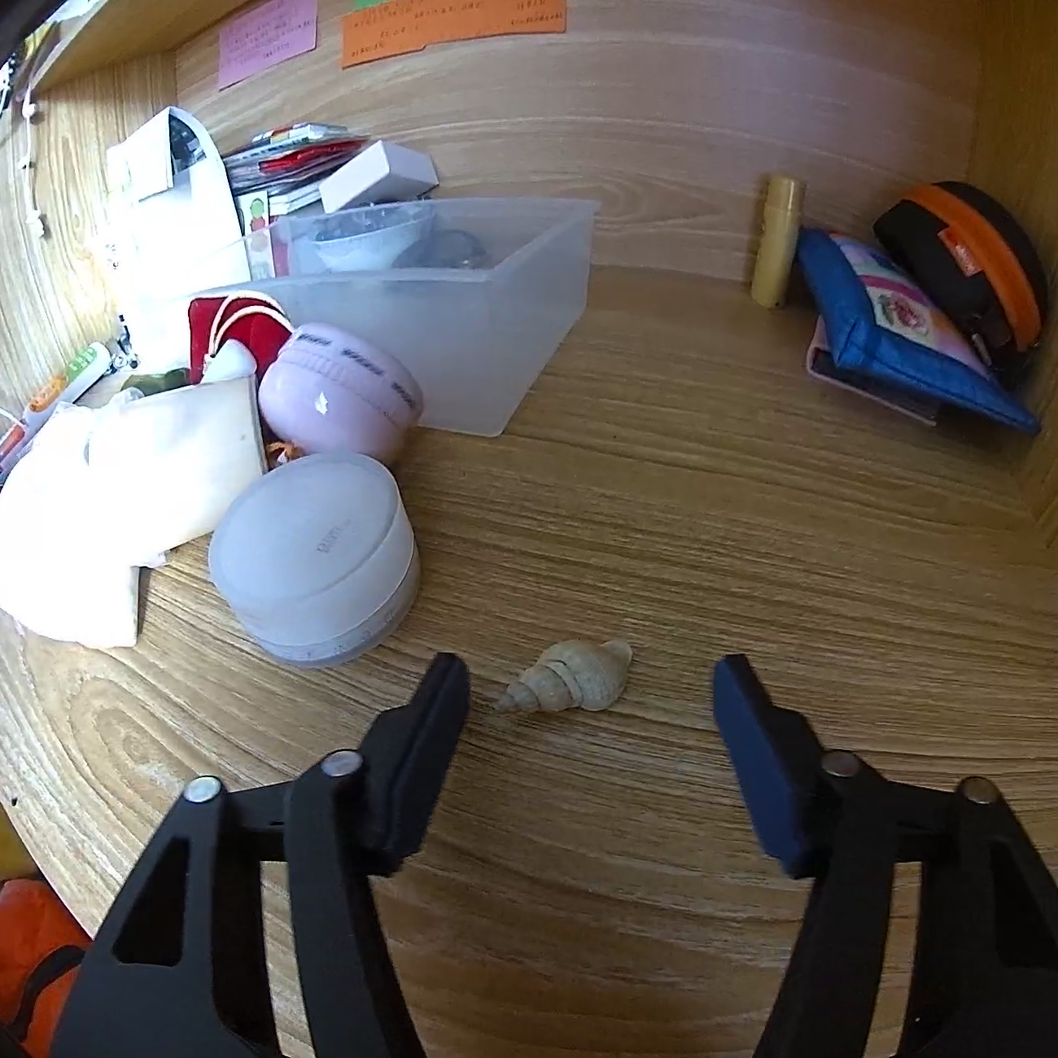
[request] If the yellow tube located at 779,240 slid into the small beige spiral seashell located at 567,675, which way would the small beige spiral seashell located at 567,675 get knocked from the camera's view, right or left?
[reply] left
[request] If an ultrasonic sensor beside the lens pinged both, which echo would return first: the small beige spiral seashell located at 567,675 or the blue zip pouch located at 905,342?
[reply] the small beige spiral seashell
[request] Would the NumPy slice img[:, :img.shape[1] // 2] include the part of the round frosted white container located at 315,557?
[reply] yes
[request] Would cropping away the right half of the photo leave the part of the round frosted white container located at 315,557 in it?
[reply] yes
